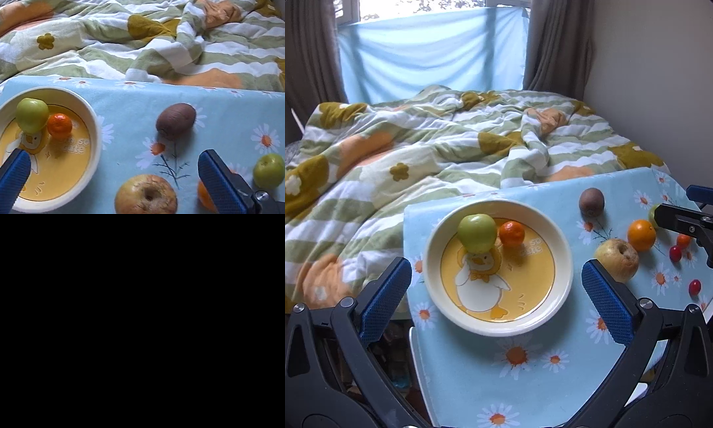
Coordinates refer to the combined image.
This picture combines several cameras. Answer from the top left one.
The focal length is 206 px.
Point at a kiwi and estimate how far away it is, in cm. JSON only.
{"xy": [175, 122], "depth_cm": 27.6}
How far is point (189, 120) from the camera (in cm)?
27.8
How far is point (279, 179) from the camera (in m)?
0.20
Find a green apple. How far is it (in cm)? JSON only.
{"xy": [32, 114], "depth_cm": 28.8}
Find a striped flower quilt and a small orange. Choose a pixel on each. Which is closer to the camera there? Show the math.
Striped flower quilt: at (112, 26), depth ≈ 70.3 cm
Small orange: at (59, 124), depth ≈ 28.6 cm
Compare the depths: 28.6 < 70.3
Closer: small orange
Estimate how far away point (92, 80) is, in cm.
40.1
